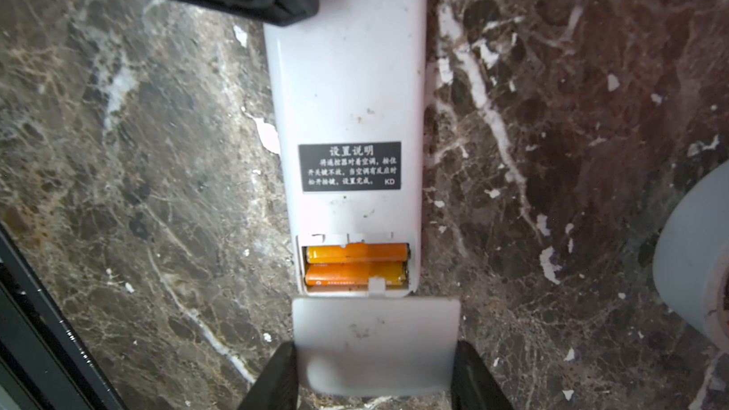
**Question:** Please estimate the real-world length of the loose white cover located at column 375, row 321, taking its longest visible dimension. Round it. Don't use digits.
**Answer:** five centimetres

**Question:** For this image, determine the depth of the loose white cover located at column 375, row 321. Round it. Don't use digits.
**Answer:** nine centimetres

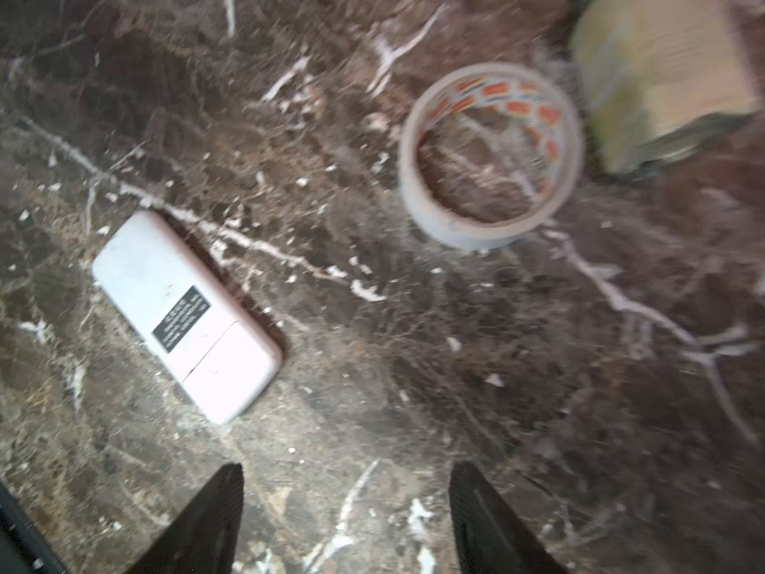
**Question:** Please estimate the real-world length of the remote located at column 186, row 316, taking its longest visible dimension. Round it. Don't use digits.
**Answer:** thirteen centimetres

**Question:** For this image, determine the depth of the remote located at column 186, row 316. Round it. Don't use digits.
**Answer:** nineteen centimetres

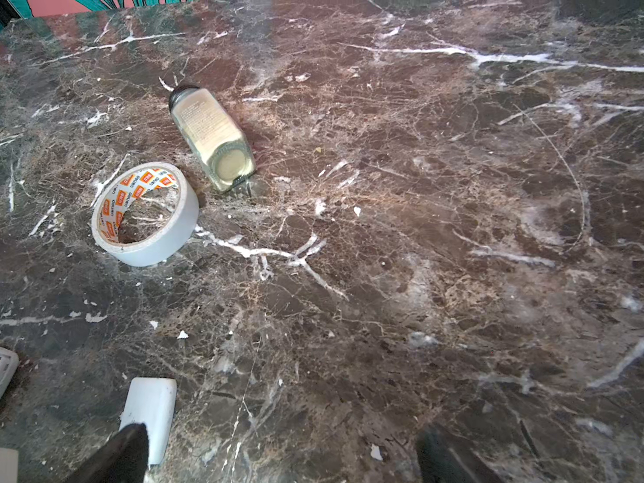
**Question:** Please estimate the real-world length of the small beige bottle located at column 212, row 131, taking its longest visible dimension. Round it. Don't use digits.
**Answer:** eleven centimetres

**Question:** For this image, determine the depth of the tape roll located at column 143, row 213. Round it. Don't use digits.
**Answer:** twenty-eight centimetres

